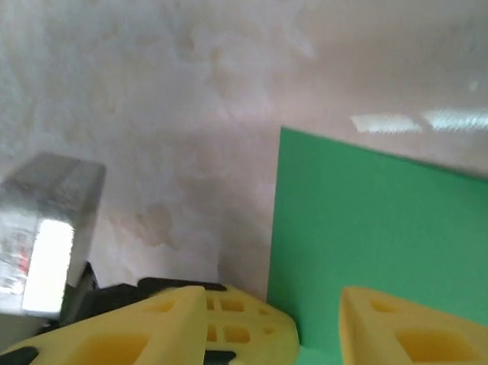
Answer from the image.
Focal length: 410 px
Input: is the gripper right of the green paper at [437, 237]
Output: Nope.
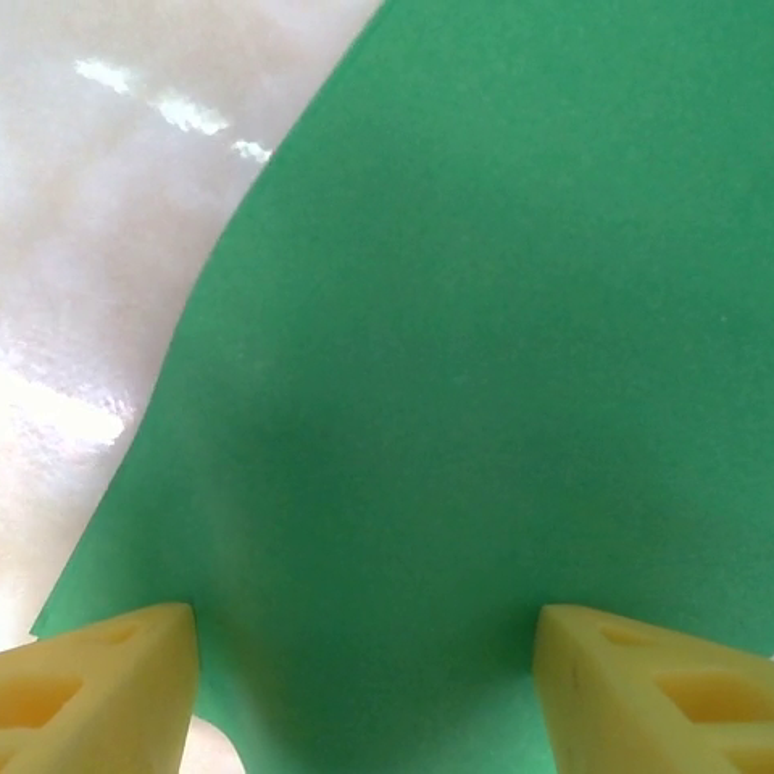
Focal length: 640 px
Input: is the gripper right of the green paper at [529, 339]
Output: Nope.
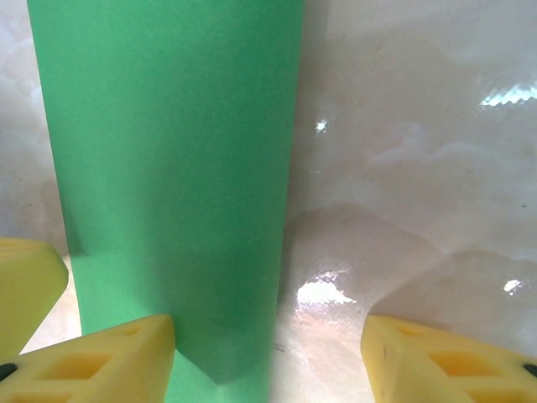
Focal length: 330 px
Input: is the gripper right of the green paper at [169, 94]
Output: Yep.
